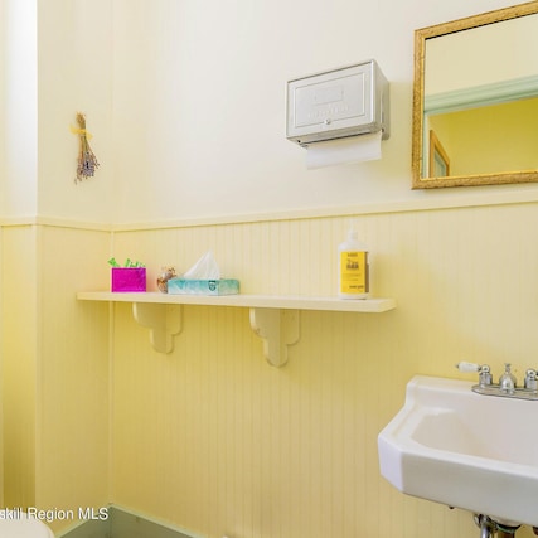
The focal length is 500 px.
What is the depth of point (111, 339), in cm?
183.8
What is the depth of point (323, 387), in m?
1.45
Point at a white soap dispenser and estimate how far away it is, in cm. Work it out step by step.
Pixel: (353, 267)
Opposite edges: (352, 222), (354, 297)
Size in pixels = sqrt((354 - 352)**2 + (297 - 222)**2) = 75 px
True size ~ 19.8 cm
Distance = focal length * true size / size in pixels = 500 * 19.8 / 75 = 132.0 cm
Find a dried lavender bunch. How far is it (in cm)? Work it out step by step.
Pixel: (85, 153)
Opposite edges: (81, 112), (87, 178)
Size in pixels = sqrt((87 - 81)**2 + (178 - 112)**2) = 66 px
True size ~ 23.0 cm
Distance = focal length * true size / size in pixels = 500 * 23.0 / 66 = 174.2 cm
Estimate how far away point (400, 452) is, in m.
0.97
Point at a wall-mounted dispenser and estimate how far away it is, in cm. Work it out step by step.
Pixel: (338, 105)
Opposite edges: (286, 117), (388, 92)
Size in pixels = sqrt((388 - 286)**2 + (117 - 92)**2) = 105 px
True size ~ 28.4 cm
Distance = focal length * true size / size in pixels = 500 * 28.4 / 105 = 135.2 cm
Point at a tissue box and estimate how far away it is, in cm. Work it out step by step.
Pixel: (203, 286)
Opposite edges: (168, 286), (240, 286)
Size in pixels = 240 - 168 = 72 px
True size ~ 21.8 cm
Distance = focal length * true size / size in pixels = 500 * 21.8 / 72 = 151.4 cm
